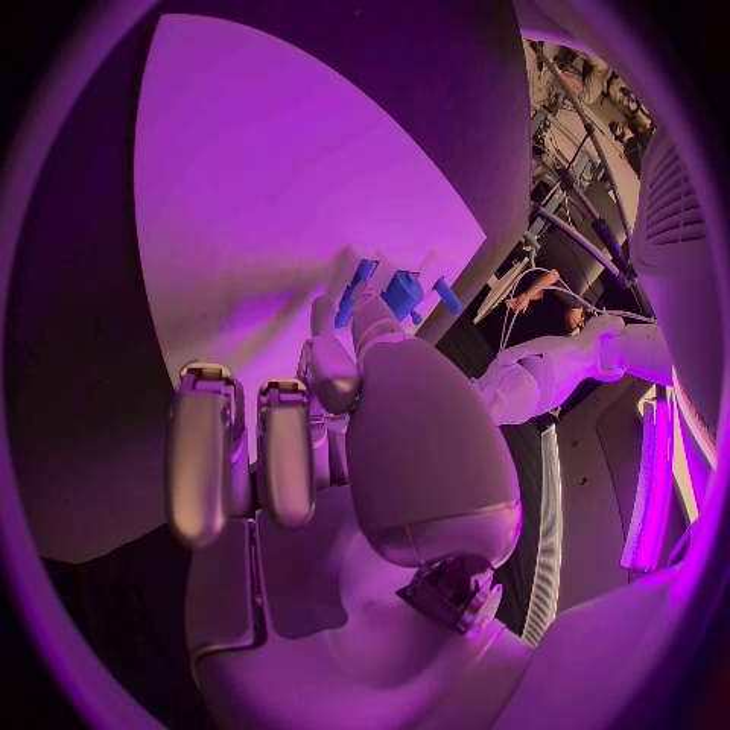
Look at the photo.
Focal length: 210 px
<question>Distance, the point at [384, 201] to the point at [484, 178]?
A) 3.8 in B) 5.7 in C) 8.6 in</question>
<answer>B</answer>
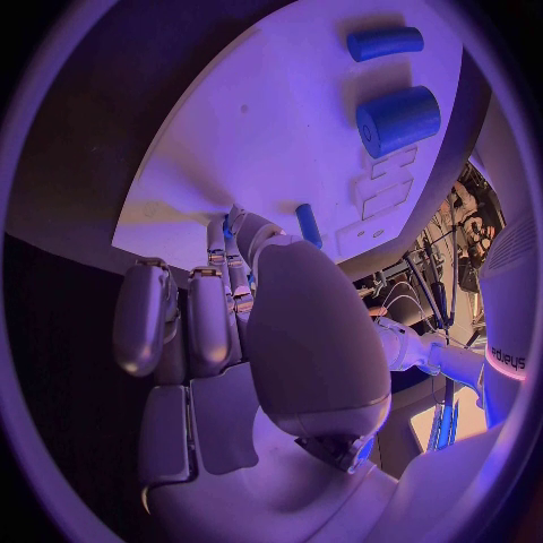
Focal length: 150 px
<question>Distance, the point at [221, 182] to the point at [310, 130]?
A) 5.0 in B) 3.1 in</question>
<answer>B</answer>
